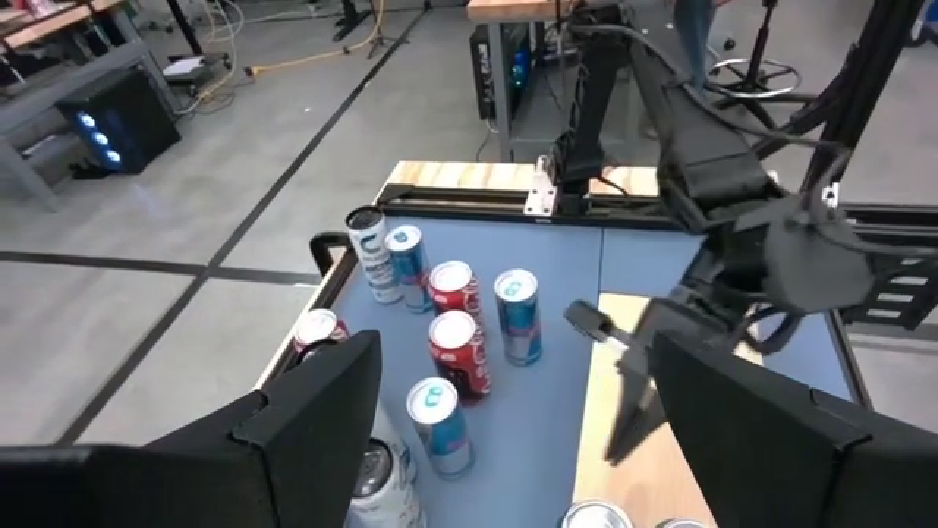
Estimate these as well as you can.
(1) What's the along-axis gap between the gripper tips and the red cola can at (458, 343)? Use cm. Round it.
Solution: 38
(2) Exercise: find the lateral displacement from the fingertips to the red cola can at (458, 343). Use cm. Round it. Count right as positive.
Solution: -3
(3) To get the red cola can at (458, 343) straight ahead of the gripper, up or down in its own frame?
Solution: down
